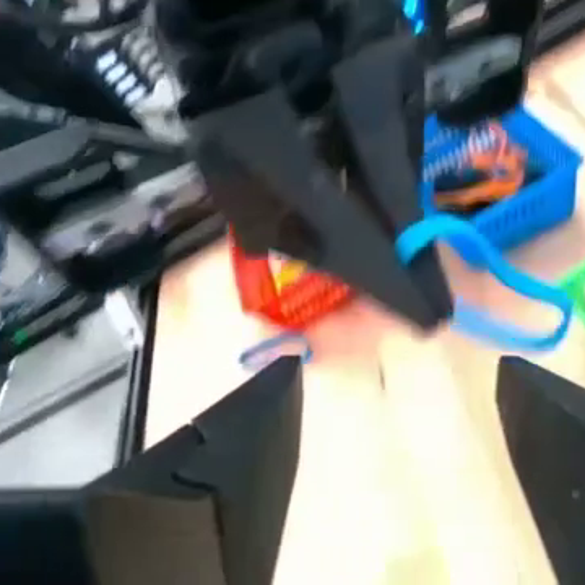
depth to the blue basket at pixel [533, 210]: 38 centimeters
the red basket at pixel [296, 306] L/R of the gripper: left
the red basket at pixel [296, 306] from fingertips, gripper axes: 6 centimeters left / 12 centimeters down / 32 centimeters forward
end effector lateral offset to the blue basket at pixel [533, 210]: 12 centimeters right
